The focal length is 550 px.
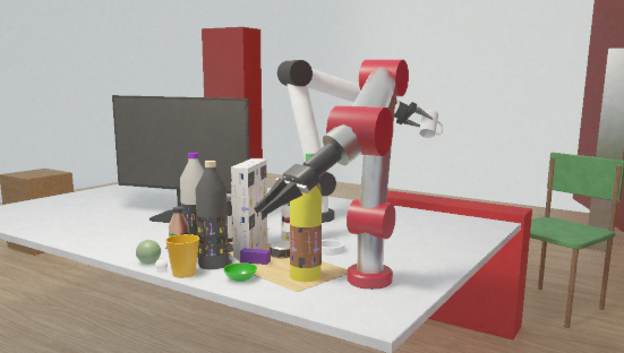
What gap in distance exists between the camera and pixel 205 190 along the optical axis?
60.78 inches

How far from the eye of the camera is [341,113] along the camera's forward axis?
1.07 meters

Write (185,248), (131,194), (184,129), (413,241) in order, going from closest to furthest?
1. (185,248)
2. (413,241)
3. (184,129)
4. (131,194)

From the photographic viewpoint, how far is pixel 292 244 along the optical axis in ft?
4.87

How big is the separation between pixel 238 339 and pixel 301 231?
1.40 metres

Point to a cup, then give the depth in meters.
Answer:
(182, 255), 1.503 meters

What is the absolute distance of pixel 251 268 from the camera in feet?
5.05

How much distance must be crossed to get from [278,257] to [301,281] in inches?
8.34

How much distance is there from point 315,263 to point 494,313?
155.7 centimetres

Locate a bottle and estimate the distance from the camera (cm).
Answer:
(306, 237), 146.4 cm

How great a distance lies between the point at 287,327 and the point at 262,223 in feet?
3.86

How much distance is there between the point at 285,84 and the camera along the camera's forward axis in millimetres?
2036

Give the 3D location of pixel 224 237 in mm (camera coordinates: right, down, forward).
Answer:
(-253, 177, 1590)

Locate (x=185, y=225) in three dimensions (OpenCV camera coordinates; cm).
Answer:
(-36.8, 14.4, 159.2)

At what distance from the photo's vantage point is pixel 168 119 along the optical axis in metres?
2.12

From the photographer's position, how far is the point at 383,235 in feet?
4.65

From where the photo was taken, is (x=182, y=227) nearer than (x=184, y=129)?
Yes

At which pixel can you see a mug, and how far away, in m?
[429,125], 2.333 m

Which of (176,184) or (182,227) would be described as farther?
(176,184)

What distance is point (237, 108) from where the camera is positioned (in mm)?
2019

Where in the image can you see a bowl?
(240, 268)
